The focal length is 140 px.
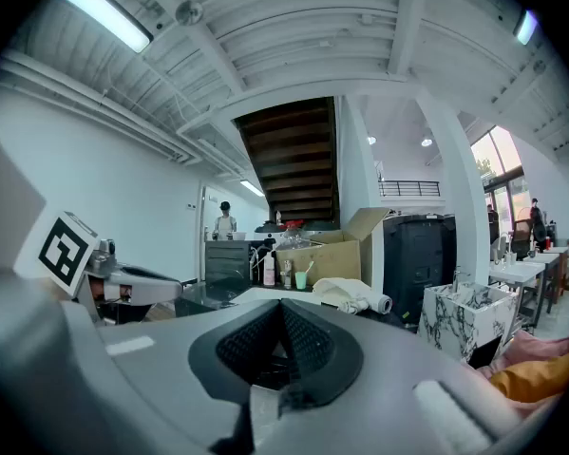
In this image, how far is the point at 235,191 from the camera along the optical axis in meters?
3.660

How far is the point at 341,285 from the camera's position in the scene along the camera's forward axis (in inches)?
22.74

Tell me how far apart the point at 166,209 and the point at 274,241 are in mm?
1921

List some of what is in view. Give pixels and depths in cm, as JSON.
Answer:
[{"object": "white hair dryer", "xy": [378, 303], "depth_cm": 43.6}, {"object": "cream cloth bag", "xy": [341, 292], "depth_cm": 57.0}]

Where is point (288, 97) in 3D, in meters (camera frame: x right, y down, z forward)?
(0.047, -1.396, 1.223)

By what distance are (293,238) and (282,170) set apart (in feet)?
4.966

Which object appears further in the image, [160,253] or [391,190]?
[391,190]

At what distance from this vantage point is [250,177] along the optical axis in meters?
3.199

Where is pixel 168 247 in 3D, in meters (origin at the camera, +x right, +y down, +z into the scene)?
(-1.971, 0.340, 2.023)

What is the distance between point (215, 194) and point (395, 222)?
10.789 feet

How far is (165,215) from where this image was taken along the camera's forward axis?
1.984 m

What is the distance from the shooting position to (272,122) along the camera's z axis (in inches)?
63.25

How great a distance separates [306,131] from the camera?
166.9 cm

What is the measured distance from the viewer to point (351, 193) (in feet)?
5.291

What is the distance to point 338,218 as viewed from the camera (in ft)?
8.744

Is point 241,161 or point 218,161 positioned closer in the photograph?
point 218,161

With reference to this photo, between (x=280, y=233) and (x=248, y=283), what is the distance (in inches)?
40.98

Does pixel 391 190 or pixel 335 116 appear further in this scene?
pixel 391 190
